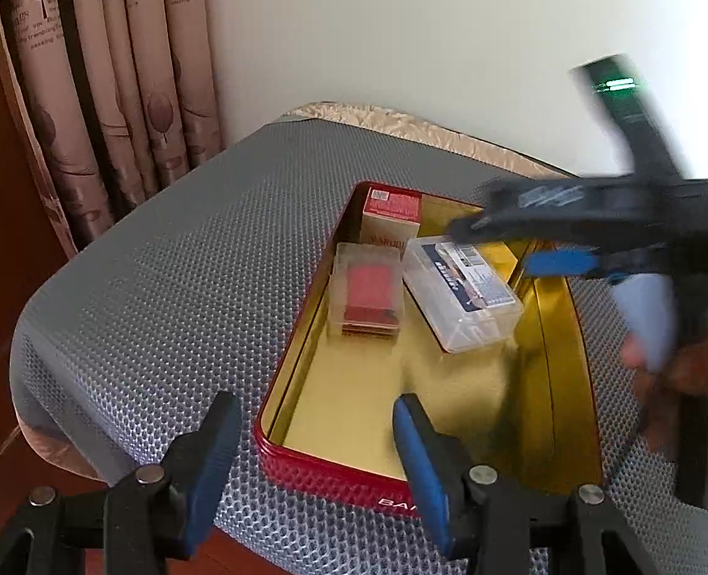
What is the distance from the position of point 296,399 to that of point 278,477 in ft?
0.190

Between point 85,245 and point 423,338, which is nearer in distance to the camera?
point 423,338

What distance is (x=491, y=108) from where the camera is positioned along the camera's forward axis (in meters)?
0.547

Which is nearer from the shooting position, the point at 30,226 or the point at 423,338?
the point at 423,338

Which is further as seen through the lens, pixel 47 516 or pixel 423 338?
pixel 423 338

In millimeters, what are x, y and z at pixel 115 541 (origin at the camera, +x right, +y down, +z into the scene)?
(-42, 47, 48)

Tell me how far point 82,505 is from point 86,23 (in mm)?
702

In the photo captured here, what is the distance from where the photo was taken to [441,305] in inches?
10.46

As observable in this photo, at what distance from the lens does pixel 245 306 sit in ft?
0.923

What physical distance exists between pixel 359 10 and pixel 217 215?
47.3 centimetres

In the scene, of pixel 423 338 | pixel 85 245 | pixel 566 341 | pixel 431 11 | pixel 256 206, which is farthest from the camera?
pixel 85 245

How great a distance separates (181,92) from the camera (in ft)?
2.166

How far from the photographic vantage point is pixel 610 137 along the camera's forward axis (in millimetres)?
467

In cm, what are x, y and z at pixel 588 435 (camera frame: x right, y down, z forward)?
(13.2, 7.9, 17.0)

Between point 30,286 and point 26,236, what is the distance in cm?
11.8

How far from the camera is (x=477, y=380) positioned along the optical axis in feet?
0.836

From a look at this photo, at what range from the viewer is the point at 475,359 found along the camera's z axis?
0.267 metres

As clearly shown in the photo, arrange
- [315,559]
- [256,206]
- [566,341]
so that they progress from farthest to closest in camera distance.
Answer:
[256,206] > [566,341] > [315,559]

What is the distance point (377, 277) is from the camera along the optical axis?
0.285 m

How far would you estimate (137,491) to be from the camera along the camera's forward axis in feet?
0.205

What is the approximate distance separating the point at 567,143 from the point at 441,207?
366mm

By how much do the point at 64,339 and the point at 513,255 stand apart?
1.260 feet

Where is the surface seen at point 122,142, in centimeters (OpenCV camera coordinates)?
(-42.9, -27.8, 58.4)
